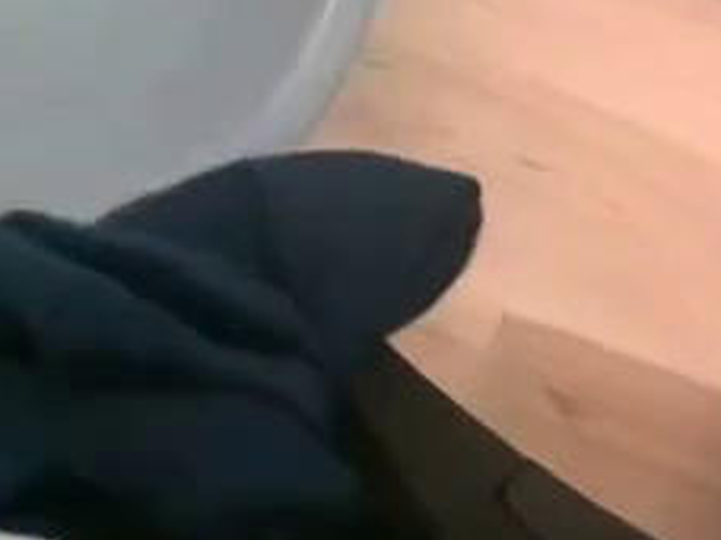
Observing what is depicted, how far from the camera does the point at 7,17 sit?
0.534 feet

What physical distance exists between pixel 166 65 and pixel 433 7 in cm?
5.3

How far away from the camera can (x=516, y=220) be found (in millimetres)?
203

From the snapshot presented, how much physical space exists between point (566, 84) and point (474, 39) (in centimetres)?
2.1

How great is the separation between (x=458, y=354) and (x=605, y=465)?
39 mm

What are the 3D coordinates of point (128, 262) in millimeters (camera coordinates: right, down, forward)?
(-23, -1, 99)

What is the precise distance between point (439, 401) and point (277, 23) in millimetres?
88

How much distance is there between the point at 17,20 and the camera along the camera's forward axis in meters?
0.16

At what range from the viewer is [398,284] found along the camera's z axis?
109 millimetres

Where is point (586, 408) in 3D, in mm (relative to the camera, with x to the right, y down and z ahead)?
(43, 26, 213)

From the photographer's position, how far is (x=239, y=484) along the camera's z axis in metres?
0.07

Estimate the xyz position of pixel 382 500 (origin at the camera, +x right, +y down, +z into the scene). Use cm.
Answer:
(0.1, 1.7, 7.8)

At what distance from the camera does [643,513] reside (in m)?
0.22

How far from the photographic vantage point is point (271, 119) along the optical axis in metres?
0.16

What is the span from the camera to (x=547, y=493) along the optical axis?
7.5 centimetres

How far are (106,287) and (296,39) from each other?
7.3cm

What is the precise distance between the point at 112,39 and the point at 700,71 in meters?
0.12

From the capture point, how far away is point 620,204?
8.28 inches
